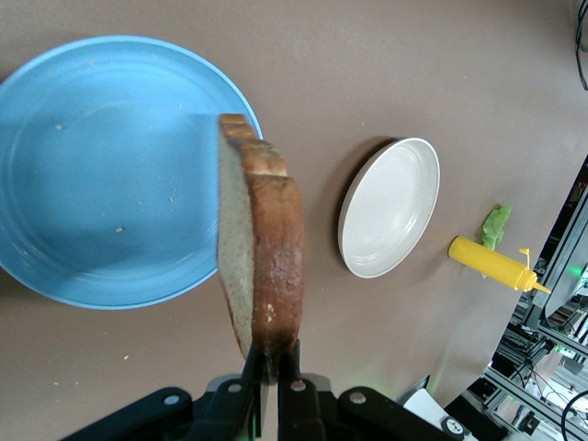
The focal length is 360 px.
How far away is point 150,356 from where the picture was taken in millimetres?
347

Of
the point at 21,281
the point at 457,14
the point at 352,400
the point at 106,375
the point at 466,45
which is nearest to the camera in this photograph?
the point at 352,400

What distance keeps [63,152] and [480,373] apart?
154.7 cm

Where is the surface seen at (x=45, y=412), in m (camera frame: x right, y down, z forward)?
(-0.214, 0.160, 0.301)

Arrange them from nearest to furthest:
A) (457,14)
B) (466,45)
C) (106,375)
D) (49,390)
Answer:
1. (49,390)
2. (106,375)
3. (457,14)
4. (466,45)

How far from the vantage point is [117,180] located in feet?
0.851

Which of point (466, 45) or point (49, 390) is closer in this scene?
point (49, 390)

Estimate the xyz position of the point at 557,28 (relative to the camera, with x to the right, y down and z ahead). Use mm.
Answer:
(464, -351, 632)

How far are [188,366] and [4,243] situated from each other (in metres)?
0.228

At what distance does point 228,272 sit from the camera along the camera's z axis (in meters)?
0.174

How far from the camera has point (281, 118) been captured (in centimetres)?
33.8

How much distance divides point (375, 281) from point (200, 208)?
0.351 metres

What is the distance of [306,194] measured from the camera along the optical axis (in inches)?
15.65

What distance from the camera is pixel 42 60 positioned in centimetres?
19.9

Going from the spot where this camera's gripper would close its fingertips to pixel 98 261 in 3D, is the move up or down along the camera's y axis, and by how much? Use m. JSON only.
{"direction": "up", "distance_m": 0.034}

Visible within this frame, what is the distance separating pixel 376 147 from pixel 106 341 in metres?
0.358

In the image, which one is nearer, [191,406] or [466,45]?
[191,406]

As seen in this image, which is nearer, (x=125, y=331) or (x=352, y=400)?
(x=352, y=400)

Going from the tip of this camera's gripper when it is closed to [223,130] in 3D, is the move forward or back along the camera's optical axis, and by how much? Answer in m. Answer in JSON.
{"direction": "forward", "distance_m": 0.030}

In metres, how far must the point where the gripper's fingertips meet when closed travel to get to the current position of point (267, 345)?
0.037

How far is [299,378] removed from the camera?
0.404ft

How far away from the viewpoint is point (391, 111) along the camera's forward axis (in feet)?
1.429

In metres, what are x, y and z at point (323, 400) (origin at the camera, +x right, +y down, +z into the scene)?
(0.009, 0.058, 0.117)

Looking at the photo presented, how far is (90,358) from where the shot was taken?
30.8cm

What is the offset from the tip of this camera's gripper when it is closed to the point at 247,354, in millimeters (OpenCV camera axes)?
(-11, -7, -13)

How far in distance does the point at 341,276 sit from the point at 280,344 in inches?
14.89

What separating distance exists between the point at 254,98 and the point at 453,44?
1.013ft
